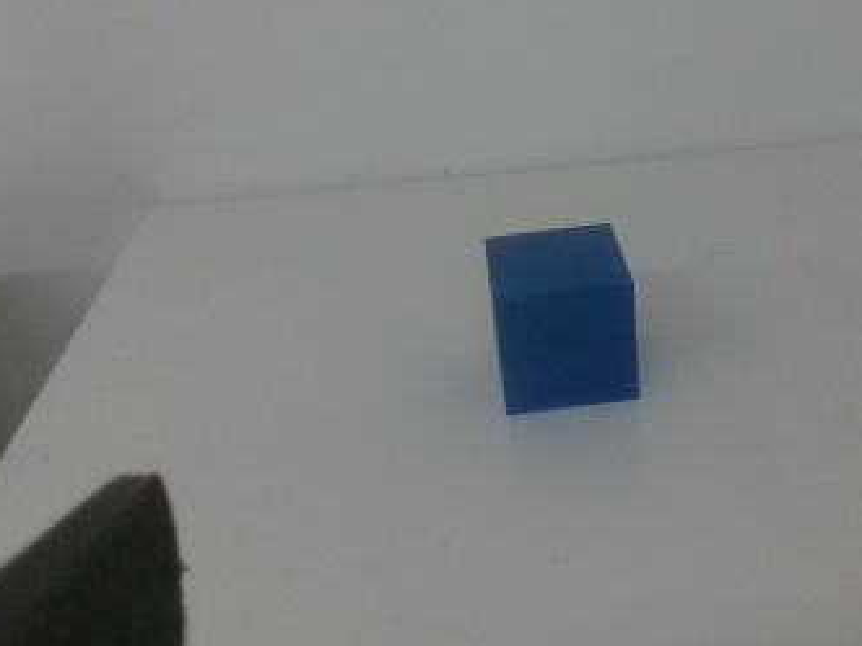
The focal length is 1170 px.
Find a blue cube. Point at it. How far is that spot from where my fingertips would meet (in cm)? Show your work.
Where the fingertips would meet: at (543, 551), depth ≈ 11.9 cm
Blue cube: at (562, 320), depth ≈ 41.9 cm
Ahead = object depth - fingertip depth = 41.9 - 11.9 = 30.0 cm
Right of the fingertips ≈ 1.7 cm
Down from the fingertips ≈ -0.4 cm
Straight-line distance = √(ahead² + right² + down²) = √(30.0² + 1.7² + (-0.4)²) = 30.1 cm
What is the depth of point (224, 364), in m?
0.497
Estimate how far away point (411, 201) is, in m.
0.628
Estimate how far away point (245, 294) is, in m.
0.552
